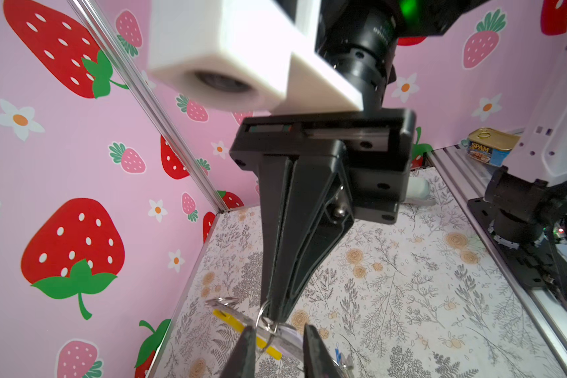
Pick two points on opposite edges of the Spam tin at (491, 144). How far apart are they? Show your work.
Real size ≈ 8.1 cm
Edges: (486, 163), (496, 130)
Size in pixels = √((496 - 486)² + (163 - 130)²) = 34 px
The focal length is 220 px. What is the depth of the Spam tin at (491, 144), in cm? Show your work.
Depth = focal length × real size / size in pixels = 220 × 8.1 / 34 = 52.4 cm
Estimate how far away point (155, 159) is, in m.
0.662
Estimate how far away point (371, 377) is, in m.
0.360
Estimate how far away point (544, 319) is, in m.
0.334
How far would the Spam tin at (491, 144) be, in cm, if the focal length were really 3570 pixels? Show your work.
Depth = focal length × real size / size in pixels = 3570 × 8.1 / 34 = 850.5 cm
